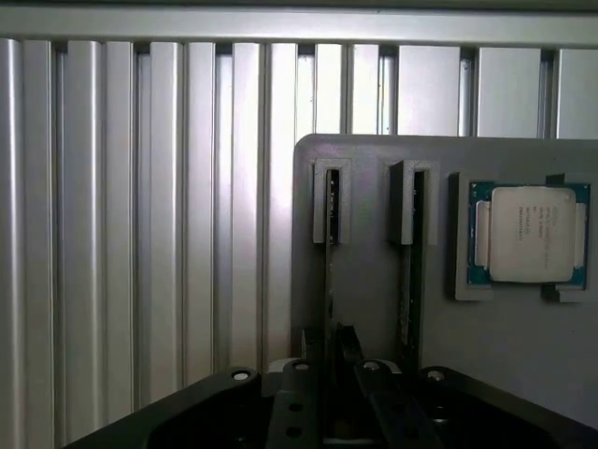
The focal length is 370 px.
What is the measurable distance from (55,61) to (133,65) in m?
0.041

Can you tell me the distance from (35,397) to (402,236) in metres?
0.196

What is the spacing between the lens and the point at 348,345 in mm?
128

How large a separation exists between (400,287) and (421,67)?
0.107m

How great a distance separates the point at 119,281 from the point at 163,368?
4.9 centimetres

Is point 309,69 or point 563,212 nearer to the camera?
point 563,212

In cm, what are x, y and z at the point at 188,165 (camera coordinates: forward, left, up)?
(18.1, 5.4, 3.1)

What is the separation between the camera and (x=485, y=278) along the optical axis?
6.39 inches

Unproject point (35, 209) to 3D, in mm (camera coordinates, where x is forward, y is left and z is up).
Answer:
(181, 131, 10)

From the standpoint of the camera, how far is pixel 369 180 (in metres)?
0.172

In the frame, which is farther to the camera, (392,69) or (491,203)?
(392,69)

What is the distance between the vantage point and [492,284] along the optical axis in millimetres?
173

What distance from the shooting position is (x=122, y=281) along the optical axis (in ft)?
0.598

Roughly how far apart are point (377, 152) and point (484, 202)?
2.05 inches

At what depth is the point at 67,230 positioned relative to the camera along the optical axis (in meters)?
0.182

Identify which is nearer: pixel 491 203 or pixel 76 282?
pixel 491 203

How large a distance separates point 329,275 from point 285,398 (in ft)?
0.240

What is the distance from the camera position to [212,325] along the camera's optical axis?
18.2cm

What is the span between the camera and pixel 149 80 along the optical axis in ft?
0.597

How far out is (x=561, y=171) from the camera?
0.172 meters

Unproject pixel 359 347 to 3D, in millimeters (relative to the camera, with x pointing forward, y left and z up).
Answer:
(128, -21, -41)
